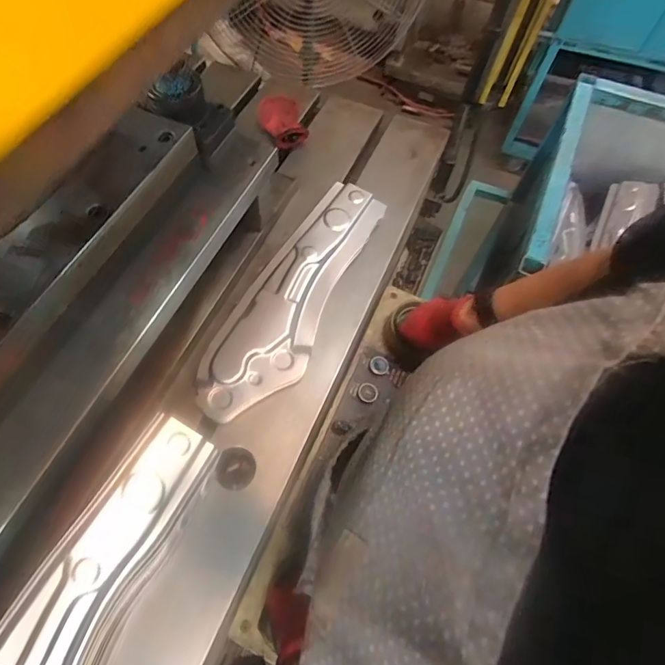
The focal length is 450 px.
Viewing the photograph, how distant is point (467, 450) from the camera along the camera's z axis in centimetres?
24.7

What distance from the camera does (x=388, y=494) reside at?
26.8 cm

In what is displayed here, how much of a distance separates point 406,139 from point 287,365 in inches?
20.32

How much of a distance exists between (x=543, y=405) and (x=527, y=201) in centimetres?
131.7

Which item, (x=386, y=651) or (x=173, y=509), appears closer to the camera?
(x=386, y=651)

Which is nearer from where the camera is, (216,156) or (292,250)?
(216,156)

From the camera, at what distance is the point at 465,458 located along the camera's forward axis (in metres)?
0.245

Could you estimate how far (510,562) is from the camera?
0.649 ft

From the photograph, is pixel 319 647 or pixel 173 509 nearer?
pixel 319 647

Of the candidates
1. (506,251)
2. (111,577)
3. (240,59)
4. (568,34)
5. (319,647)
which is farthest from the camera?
(240,59)

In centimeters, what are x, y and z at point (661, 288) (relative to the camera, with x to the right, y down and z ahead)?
(15.2, -2.1, 22.6)

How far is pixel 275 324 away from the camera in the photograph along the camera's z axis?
2.065ft

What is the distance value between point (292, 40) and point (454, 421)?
275.5 cm

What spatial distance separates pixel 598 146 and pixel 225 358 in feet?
3.649

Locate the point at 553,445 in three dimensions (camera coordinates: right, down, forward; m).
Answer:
(0.091, 0.046, 0.204)

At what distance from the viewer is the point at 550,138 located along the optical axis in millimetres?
1152

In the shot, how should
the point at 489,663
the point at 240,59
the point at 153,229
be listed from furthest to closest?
1. the point at 240,59
2. the point at 153,229
3. the point at 489,663

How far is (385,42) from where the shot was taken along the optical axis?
241.2cm

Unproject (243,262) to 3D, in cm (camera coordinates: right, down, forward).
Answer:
(-14.0, -10.9, 68.2)

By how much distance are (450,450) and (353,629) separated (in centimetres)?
10.0

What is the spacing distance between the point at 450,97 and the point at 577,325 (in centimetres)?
274.5

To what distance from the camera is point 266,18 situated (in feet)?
7.172

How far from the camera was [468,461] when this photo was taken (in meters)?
0.243
